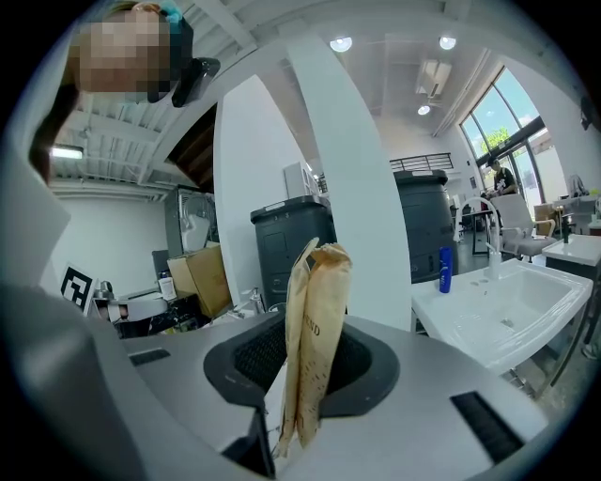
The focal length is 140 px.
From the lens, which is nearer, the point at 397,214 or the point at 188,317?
the point at 397,214

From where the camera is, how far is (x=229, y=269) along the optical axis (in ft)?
3.099

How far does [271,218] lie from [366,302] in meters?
0.707

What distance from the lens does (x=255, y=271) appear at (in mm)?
1129

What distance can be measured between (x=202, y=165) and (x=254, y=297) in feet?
8.008

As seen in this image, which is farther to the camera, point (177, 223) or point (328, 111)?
point (177, 223)

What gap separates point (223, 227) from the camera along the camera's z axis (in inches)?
36.93

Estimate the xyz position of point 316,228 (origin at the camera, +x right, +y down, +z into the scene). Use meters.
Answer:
(0.081, -0.076, 0.810)

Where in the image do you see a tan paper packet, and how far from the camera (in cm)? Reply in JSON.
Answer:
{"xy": [315, 328], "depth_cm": 7.6}

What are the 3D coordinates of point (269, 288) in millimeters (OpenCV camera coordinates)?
(-230, 319, 925)

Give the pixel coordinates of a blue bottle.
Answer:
[445,269]

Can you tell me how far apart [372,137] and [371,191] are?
181mm

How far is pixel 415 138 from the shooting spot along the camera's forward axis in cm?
401.0

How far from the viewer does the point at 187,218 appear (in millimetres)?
1390

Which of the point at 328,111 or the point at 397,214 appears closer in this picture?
the point at 397,214

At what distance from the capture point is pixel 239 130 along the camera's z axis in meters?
1.148

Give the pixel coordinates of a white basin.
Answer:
(508, 314)

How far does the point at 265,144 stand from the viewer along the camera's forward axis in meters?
1.597

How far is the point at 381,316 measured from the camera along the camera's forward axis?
1.279 feet

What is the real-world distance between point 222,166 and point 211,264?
2.451 ft
